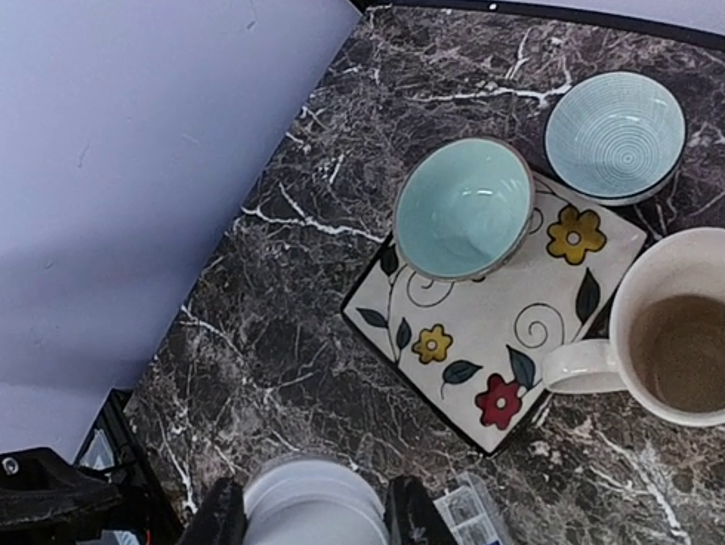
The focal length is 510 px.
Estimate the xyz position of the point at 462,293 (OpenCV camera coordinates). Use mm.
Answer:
(84, 18, 424)

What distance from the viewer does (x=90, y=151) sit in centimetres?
55.4

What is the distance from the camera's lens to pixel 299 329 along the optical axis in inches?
20.93

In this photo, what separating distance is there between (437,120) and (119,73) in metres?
0.386

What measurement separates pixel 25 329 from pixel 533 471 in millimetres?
632

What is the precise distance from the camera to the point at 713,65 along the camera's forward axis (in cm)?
34.8

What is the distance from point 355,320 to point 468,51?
0.321m

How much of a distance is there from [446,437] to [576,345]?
18.5 cm

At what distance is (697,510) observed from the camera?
0.266 meters

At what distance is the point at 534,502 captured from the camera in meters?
0.336

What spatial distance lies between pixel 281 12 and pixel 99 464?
720 mm

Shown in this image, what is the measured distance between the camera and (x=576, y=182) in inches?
13.67

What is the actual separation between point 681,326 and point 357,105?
445 millimetres

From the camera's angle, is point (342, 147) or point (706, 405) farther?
point (342, 147)

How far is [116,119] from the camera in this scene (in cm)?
56.0

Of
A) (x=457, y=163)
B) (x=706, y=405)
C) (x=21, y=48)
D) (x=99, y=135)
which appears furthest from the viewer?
(x=99, y=135)

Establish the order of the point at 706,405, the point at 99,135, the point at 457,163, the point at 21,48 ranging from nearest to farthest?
the point at 706,405, the point at 457,163, the point at 21,48, the point at 99,135

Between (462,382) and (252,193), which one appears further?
(252,193)

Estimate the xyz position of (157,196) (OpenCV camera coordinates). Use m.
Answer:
(-0.274, -0.101, 0.637)

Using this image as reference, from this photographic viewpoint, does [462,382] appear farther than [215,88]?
No

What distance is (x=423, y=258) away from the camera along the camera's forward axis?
39.5cm

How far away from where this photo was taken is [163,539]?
20.97 inches

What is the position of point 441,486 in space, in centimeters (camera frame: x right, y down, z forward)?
(6.6, 17.2, 38.3)
